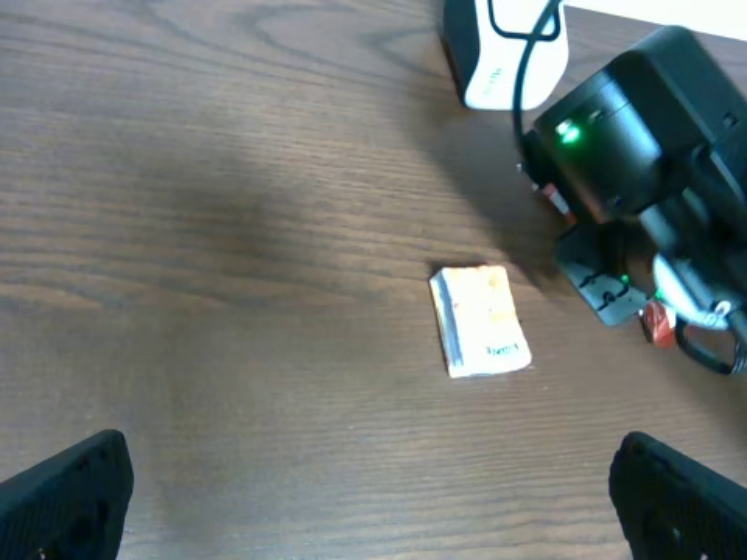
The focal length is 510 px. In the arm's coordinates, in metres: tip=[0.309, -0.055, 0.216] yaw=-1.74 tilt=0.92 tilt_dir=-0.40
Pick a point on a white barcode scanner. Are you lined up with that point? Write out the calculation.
White barcode scanner: pixel (486, 24)
Spot straight below the gripper: (253, 494)
Error right in the image ≈ 0.136 m
Error up in the image ≈ 0.344 m
Image right, in the arm's axes = (cos(yaw), sin(yaw)) = (cos(-1.74), sin(-1.74)) = (-0.168, -0.986)
Image up, in the arm's axes = (-sin(yaw), cos(yaw)) = (0.986, -0.168)
Move = error right · image right + error up · image up = 0.136 · (-0.168, -0.986) + 0.344 · (0.986, -0.168) = (0.316, -0.192) m
New position = tip + move = (0.309, -0.055) + (0.316, -0.192) = (0.625, -0.247) m
Distance to move = √(0.316² + (-0.192)²) = 0.370 m
Lined up (within 0.02 m)? 0.370 ≥ 0.02, so no
